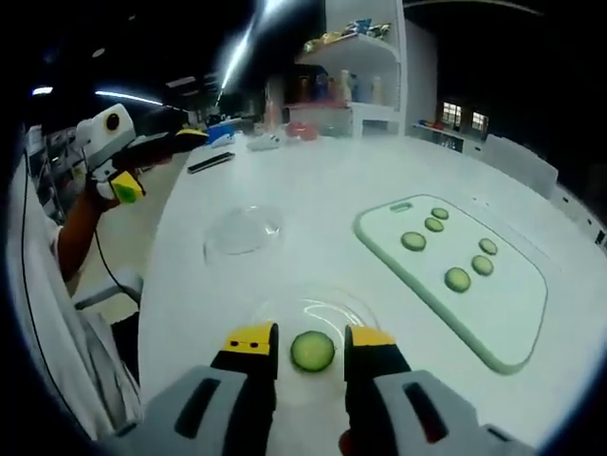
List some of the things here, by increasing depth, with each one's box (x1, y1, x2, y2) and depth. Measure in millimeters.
- green cucumber slice: [290, 331, 335, 372]; 123 mm
- green cucumber slice: [445, 267, 471, 293]; 160 mm
- clear glass plate: [251, 286, 378, 407]; 161 mm
- green cucumber slice: [471, 256, 494, 276]; 172 mm
- green cucumber slice: [401, 232, 426, 252]; 213 mm
- green cucumber slice: [425, 218, 444, 233]; 244 mm
- green cucumber slice: [432, 208, 449, 219]; 268 mm
- plastic bottle: [340, 69, 352, 103]; 799 mm
- plastic bottle: [372, 76, 382, 105]; 848 mm

